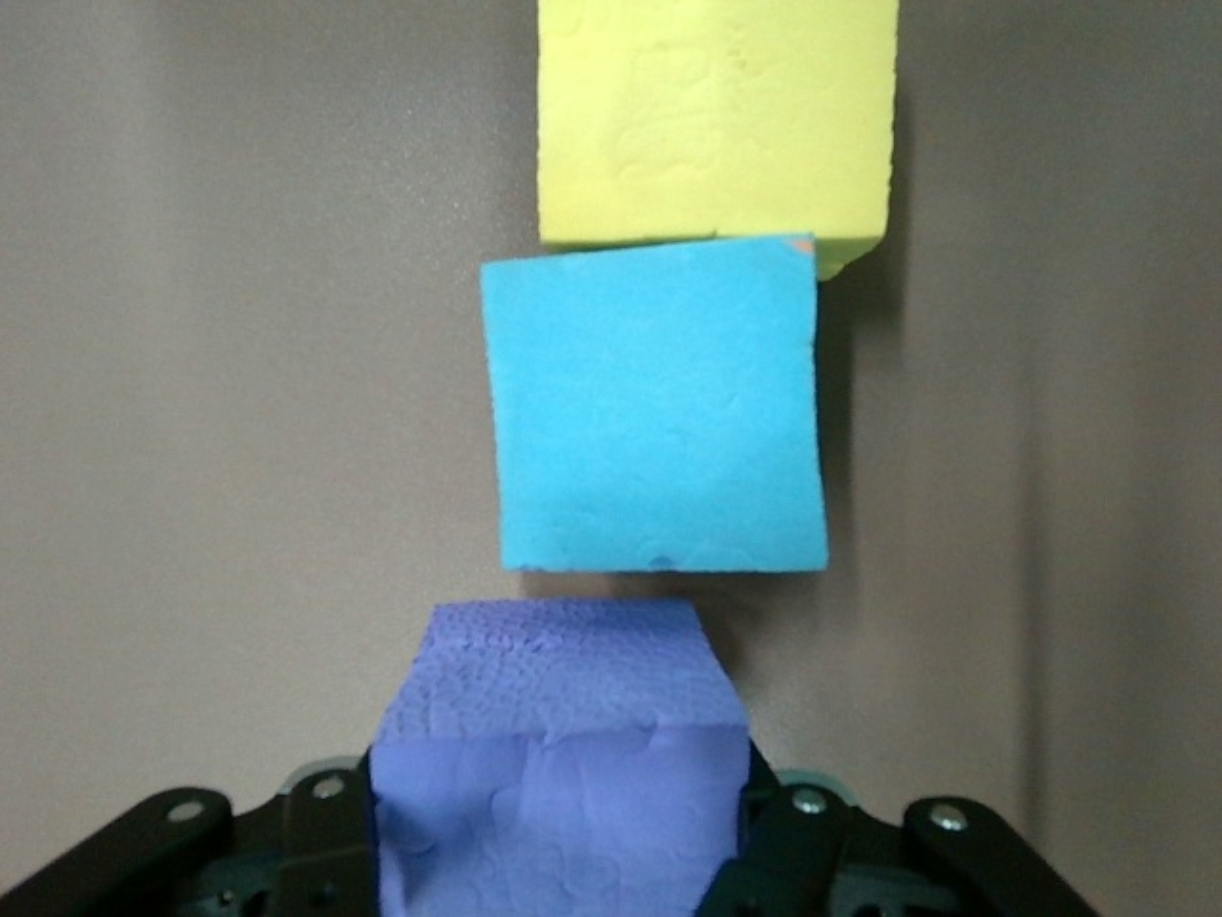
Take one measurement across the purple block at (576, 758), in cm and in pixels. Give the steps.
Actual size ≈ 5.7 cm
Opposite edges: (371, 758), (747, 758)
Size in pixels = 747 - 371 = 376 px
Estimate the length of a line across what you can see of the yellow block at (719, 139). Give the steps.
Actual size ≈ 6.2 cm
Opposite edges: (541, 139), (890, 139)
Size in pixels = 890 - 541 = 349 px
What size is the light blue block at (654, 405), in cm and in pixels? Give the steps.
Actual size ≈ 5.8 cm
Opposite edges: (647, 246), (662, 569)
Size in pixels = √((662 - 647)² + (569 - 246)²) = 323 px
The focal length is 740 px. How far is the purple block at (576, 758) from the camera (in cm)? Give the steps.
Depth = focal length · actual size / size in pixels = 740 · 5.7 / 376 = 11.2 cm
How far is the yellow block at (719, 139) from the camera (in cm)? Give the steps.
Depth = focal length · actual size / size in pixels = 740 · 6.2 / 349 = 13.1 cm
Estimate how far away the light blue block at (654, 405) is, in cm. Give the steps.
Depth = focal length · actual size / size in pixels = 740 · 5.8 / 323 = 13.3 cm
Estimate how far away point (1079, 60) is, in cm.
17.6
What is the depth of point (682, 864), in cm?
11.2
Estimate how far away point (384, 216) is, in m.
0.19
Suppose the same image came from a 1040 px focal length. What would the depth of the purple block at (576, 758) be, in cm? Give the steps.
Depth = focal length · actual size / size in pixels = 1040 · 5.7 / 376 = 15.8 cm
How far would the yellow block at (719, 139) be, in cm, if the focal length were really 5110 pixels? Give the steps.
Depth = focal length · actual size / size in pixels = 5110 · 6.2 / 349 = 90.8 cm
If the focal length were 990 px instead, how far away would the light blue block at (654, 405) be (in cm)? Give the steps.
Depth = focal length · actual size / size in pixels = 990 · 5.8 / 323 = 17.8 cm
